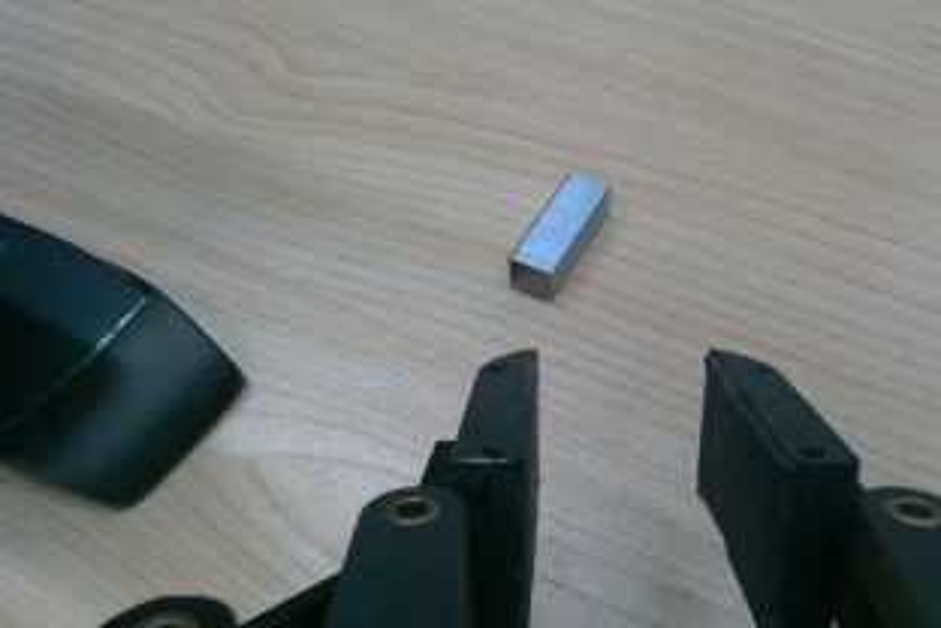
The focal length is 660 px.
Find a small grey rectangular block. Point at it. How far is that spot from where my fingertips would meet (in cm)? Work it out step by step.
Where the fingertips would meet: pixel (617, 399), depth ≈ 11.2 cm
Small grey rectangular block: pixel (562, 230), depth ≈ 16.7 cm
Forward = object depth - fingertip depth = 16.7 - 11.2 = 5.5 cm
Right of the fingertips ≈ -1.0 cm
Down from the fingertips ≈ -4.0 cm
Distance = √(forward² + right² + down²) = √(5.5² + (-1.0)² + (-4.0)²) = 6.9 cm
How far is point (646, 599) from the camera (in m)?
0.128
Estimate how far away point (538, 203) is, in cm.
18.6
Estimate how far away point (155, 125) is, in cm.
20.6
